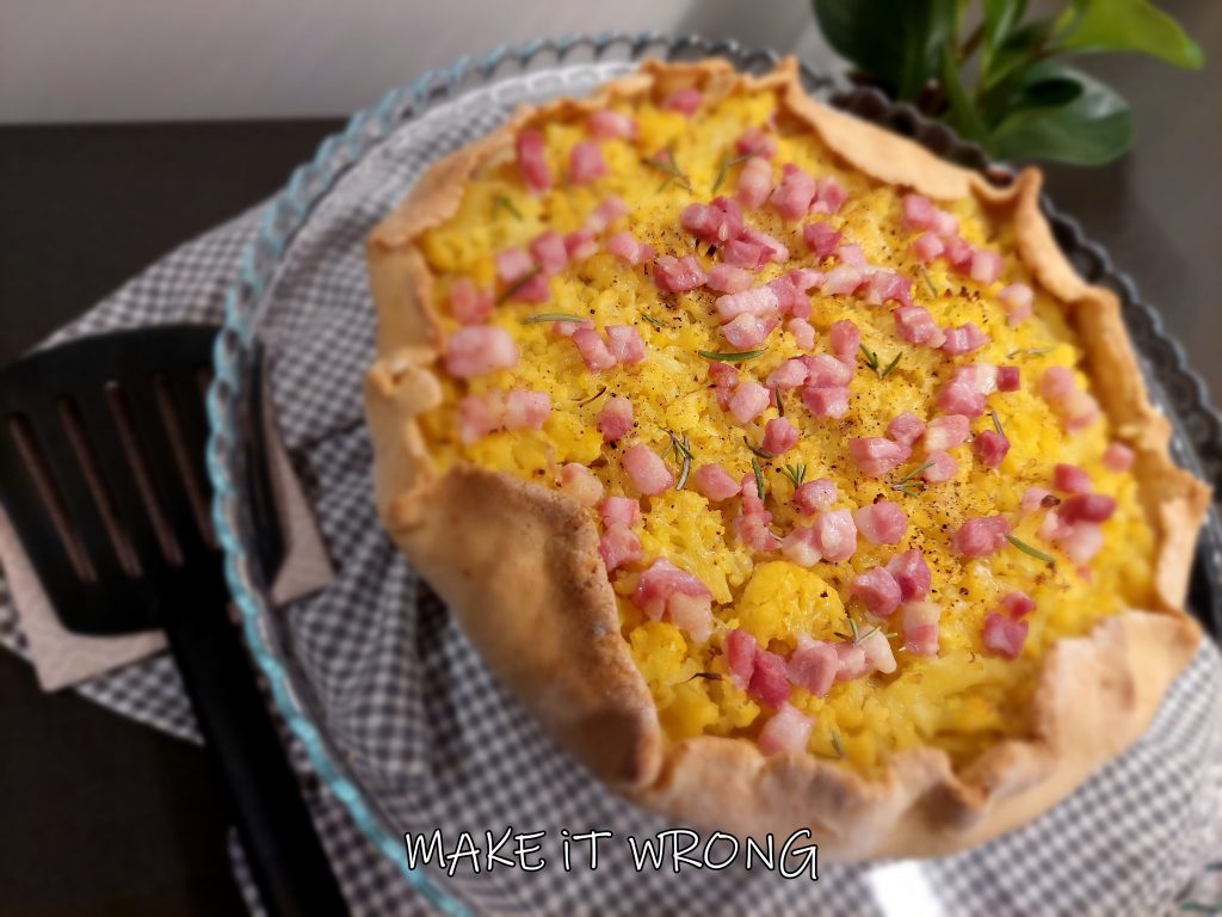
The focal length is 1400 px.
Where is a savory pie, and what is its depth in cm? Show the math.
Position in the image: (776, 463)
Endpoints: (415, 189), (1130, 739)
Span in pixels = sqrt((1130 - 415)^2 + (739 - 189)^2) = 902 px
Actual span: about 26.3 cm
Depth = focal length * actual span / span in pixels = 1400 * 26.3 / 902 = 40.8 cm
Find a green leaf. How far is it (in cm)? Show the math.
Position in the image: (1068, 128)
Endpoints: (986, 143), (1131, 115)
Span in pixels = sqrt((1131 - 986)^2 + (143 - 115)^2) = 148 px
Actual span: about 5.9 cm
Depth = focal length * actual span / span in pixels = 1400 * 5.9 / 148 = 55.8 cm
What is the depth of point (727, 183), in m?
0.446
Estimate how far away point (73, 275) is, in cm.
50.9
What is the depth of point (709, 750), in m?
0.385
